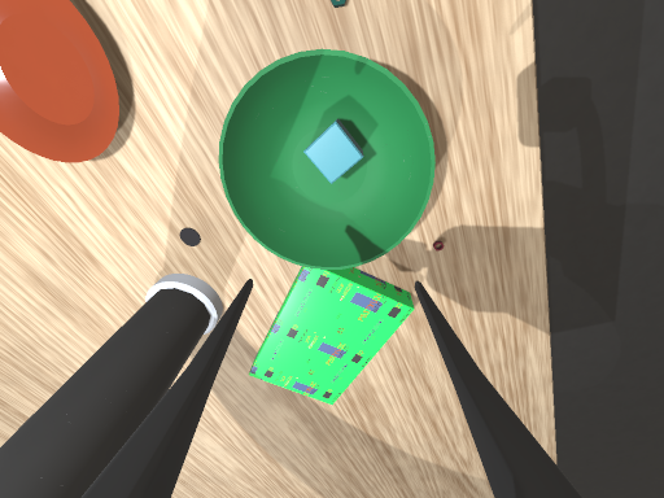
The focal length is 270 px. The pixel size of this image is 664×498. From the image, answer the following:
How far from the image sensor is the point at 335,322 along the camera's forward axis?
312 mm

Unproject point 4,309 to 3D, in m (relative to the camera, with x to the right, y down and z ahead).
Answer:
(-0.470, 0.087, 0.388)

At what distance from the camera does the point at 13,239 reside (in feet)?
1.070

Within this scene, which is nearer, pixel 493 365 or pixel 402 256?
pixel 402 256

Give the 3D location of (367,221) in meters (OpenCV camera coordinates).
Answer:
(0.035, -0.027, 0.262)

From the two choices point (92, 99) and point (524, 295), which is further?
point (524, 295)

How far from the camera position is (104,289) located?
1.166 feet

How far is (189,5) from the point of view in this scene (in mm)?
206

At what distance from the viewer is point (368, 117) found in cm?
22.4

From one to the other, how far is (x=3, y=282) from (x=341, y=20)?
522 mm

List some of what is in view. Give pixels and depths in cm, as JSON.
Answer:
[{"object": "box", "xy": [330, 331], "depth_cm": 32.0}, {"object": "block", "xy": [335, 152], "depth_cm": 21.3}, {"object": "plate", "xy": [55, 82], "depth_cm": 23.5}, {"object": "bowl", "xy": [297, 189], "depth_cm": 26.6}, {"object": "coin", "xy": [189, 236], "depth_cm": 30.4}]

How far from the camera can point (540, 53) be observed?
2.911 feet

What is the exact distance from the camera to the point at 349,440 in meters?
0.491

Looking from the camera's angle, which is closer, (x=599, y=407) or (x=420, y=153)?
(x=420, y=153)

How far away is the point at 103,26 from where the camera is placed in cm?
21.7

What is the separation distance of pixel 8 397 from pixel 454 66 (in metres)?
0.870

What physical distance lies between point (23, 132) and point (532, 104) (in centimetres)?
44.9

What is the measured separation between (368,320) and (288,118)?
22.2 cm
